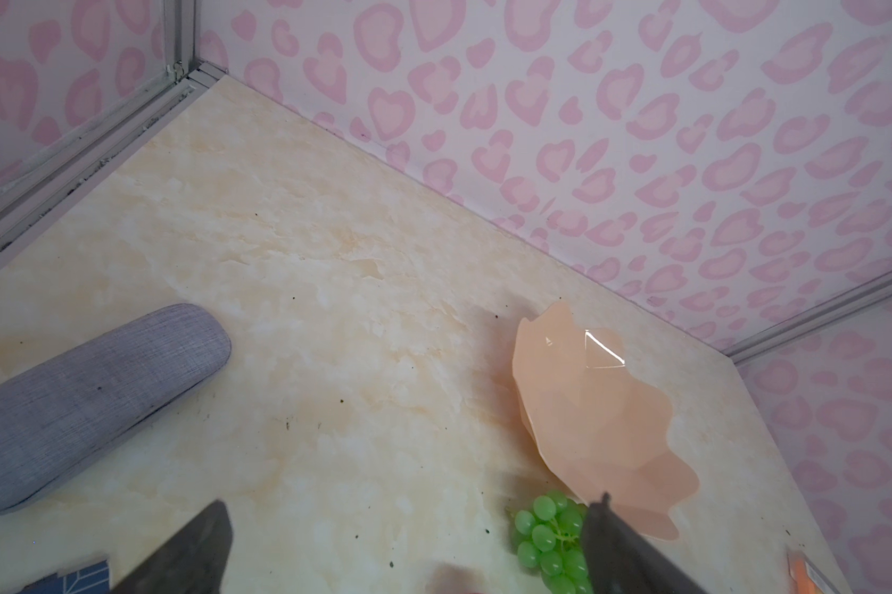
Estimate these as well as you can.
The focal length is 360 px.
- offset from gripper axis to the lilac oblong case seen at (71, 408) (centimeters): left by 19, then down by 5
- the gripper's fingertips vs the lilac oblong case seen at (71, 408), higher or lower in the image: lower
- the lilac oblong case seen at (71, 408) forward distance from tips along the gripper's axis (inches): 4
